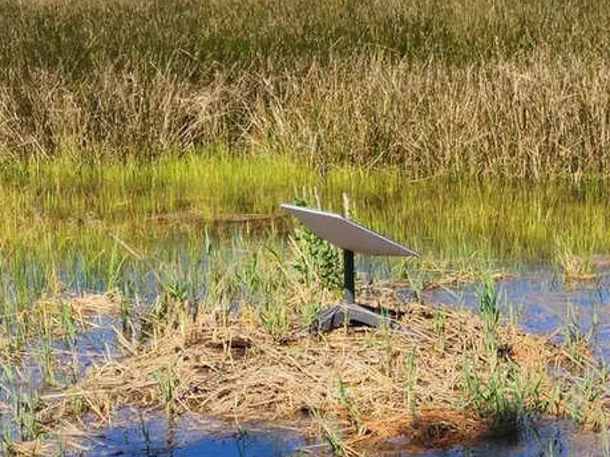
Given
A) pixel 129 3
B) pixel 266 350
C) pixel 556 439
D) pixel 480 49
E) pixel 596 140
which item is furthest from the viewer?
pixel 129 3

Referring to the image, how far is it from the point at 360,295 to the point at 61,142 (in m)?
5.39

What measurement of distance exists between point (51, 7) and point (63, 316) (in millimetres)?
12398

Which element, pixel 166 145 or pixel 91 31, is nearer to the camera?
pixel 166 145

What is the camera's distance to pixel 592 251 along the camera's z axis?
8870 millimetres

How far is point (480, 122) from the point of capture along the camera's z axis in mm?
11654

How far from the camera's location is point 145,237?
9.87 metres

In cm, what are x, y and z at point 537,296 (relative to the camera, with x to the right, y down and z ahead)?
(134, 39, 782)

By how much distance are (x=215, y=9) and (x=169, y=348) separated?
41.5 ft

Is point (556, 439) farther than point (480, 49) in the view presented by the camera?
No

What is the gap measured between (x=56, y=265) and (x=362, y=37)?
26.0 ft

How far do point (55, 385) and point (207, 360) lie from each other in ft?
2.34

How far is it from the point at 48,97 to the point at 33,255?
12.0 ft

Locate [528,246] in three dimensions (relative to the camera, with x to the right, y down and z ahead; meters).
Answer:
(1.52, 0.12, 9.25)

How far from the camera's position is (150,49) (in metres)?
14.7

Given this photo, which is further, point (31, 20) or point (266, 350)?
point (31, 20)

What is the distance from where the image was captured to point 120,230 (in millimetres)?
10052

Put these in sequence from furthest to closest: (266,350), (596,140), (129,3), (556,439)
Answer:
(129,3) > (596,140) > (266,350) > (556,439)

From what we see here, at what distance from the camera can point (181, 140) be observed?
12.8 m

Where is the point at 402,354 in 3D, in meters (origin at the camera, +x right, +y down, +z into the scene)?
(0.46, 0.59, 6.43)

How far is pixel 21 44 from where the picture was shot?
15230mm

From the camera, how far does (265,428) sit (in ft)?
19.1

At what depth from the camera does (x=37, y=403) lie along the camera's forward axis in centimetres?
608
